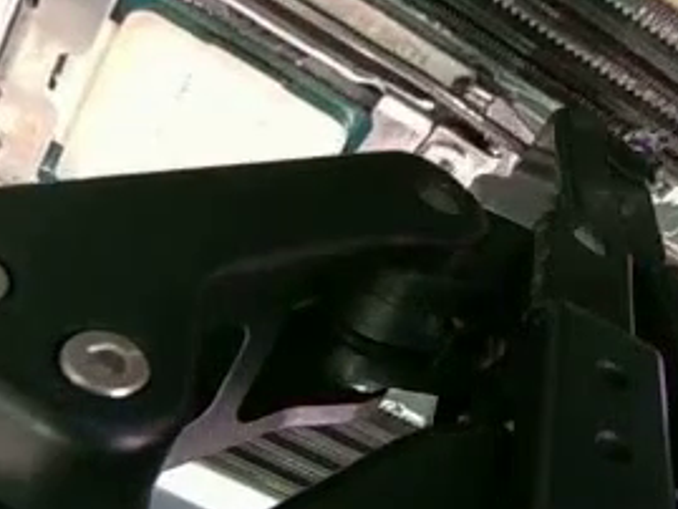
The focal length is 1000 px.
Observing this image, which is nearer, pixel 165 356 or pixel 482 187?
pixel 165 356

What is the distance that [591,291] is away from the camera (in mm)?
106

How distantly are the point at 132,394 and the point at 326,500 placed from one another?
16 mm

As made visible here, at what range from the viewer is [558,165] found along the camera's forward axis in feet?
0.440

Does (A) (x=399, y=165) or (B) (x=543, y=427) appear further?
(A) (x=399, y=165)

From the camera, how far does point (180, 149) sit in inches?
6.75

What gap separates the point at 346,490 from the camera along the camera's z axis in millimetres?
77

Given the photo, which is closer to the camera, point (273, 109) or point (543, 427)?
point (543, 427)

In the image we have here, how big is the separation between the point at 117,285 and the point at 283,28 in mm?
83

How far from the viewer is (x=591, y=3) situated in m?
0.142

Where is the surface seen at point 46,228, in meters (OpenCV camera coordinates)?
(-0.023, -0.002, 0.085)

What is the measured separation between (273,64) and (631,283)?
72 mm

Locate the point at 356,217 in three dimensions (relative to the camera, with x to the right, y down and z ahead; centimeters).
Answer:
(0.2, -0.4, 10.2)

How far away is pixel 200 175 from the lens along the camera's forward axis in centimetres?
9.8

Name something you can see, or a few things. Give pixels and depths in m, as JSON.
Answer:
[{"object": "cpu", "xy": [187, 104], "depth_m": 0.165}]

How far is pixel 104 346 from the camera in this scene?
76 mm

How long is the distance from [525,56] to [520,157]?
0.056 ft

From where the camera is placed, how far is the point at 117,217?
8.9 cm
